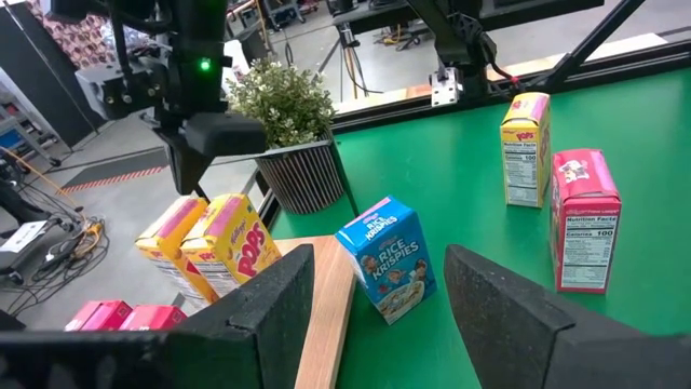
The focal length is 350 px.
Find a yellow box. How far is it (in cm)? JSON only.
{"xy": [229, 246], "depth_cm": 33.1}
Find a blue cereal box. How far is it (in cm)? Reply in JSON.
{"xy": [382, 238], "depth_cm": 32.2}
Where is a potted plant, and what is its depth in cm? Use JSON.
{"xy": [279, 96], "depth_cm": 48.1}
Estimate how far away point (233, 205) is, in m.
0.349
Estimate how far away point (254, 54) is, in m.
4.244
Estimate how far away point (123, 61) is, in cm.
26.5
